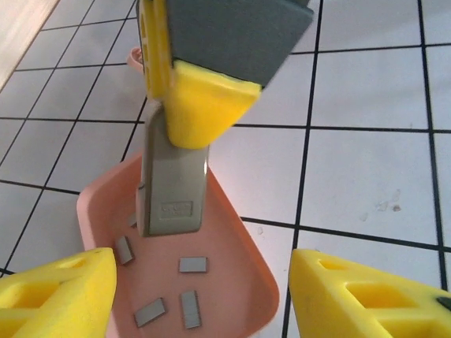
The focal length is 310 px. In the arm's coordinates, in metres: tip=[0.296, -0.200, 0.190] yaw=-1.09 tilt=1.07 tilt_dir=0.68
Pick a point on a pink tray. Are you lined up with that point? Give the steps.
Pink tray: at (242, 275)
Going straight down, the gripper lands at: (273, 312)
Error right in the picture ~ -0.026 m
Error up in the picture ~ 0.030 m
Picture right, in the arm's axes = (cos(yaw), sin(yaw)) = (cos(-1.09), sin(-1.09)) = (0.462, -0.887)
Picture up, in the arm's axes = (-sin(yaw), cos(yaw)) = (0.887, 0.462)
Move = error right * picture right + error up * picture up = -0.026 * (0.462, -0.887) + 0.030 * (0.887, 0.462) = (0.015, 0.037) m
Target = tip + move = (0.296, -0.200) + (0.015, 0.037) = (0.311, -0.163) m
Distance to move = sqrt(0.015**2 + 0.037**2) = 0.040 m
Lined up (within 0.02 m)? 0.040 >= 0.02, so no
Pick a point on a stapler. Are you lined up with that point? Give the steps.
Stapler: at (173, 176)
Going straight down, the gripper lands at: (273, 312)
Error right in the picture ~ -0.018 m
Error up in the picture ~ 0.041 m
Picture right, in the arm's axes = (cos(yaw), sin(yaw)) = (cos(-1.09), sin(-1.09)) = (0.462, -0.887)
Picture up, in the arm's axes = (-sin(yaw), cos(yaw)) = (0.887, 0.462)
Move = error right * picture right + error up * picture up = -0.018 * (0.462, -0.887) + 0.041 * (0.887, 0.462) = (0.028, 0.035) m
Target = tip + move = (0.296, -0.200) + (0.028, 0.035) = (0.324, -0.165) m
Distance to move = sqrt(0.028**2 + 0.035**2) = 0.045 m
Lined up (within 0.02 m)? 0.045 >= 0.02, so no
